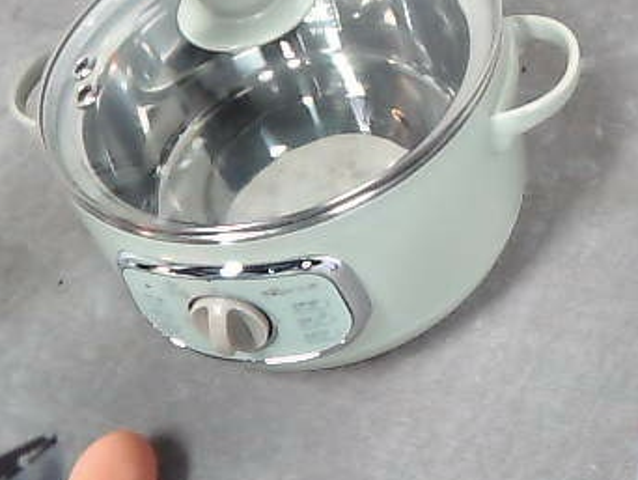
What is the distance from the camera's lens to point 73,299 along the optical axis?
0.551 metres

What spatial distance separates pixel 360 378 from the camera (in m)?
0.460

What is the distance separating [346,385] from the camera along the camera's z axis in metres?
0.459

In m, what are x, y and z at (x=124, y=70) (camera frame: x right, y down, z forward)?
(-0.109, -0.095, 0.491)

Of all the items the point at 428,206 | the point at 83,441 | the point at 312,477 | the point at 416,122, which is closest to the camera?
the point at 428,206

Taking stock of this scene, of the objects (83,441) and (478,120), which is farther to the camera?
(83,441)

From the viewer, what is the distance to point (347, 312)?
0.393m

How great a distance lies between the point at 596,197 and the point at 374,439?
0.196 metres

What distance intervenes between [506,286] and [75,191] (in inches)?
9.24

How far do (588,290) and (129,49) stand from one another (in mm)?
291

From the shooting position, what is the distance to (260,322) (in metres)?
0.389

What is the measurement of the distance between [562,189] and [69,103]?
284mm

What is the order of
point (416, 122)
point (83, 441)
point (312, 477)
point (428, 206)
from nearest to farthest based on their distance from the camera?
point (428, 206), point (312, 477), point (83, 441), point (416, 122)

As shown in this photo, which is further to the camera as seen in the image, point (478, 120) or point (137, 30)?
point (137, 30)

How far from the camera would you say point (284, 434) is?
451 mm

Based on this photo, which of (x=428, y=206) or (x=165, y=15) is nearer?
(x=428, y=206)

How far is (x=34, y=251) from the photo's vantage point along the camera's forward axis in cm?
58.7

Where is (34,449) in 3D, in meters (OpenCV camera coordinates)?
(-0.041, 0.030, 0.122)

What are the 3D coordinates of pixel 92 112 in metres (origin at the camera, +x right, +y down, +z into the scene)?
(-0.121, -0.068, 0.468)

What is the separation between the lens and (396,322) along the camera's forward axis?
1.369ft

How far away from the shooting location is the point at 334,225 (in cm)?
36.4

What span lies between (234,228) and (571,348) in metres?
0.194

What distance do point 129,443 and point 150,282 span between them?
9.6 centimetres
